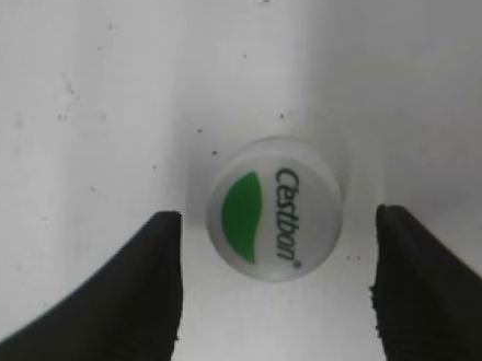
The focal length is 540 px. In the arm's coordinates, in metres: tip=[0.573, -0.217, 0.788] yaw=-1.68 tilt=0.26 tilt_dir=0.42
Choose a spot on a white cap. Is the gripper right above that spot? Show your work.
White cap: at (273, 209)
Going straight down, the gripper lands at: (278, 252)
Error right in the image ≈ 0.000 m
Error up in the image ≈ 0.013 m
Image right, in the arm's axes = (cos(yaw), sin(yaw)) = (cos(-1.68), sin(-1.68)) = (-0.109, -0.994)
Image up, in the arm's axes = (-sin(yaw), cos(yaw)) = (0.994, -0.109)
Move = error right * image right + error up * image up = 0.000 * (-0.109, -0.994) + 0.013 * (0.994, -0.109) = (0.013, -0.001) m
New position = tip + move = (0.573, -0.217) + (0.013, -0.001) = (0.586, -0.218) m
Distance to move = sqrt(0.013^2 + (-0.001)^2) = 0.013 m
Lined up (within 0.02 m)? 0.013 < 0.02, so yes
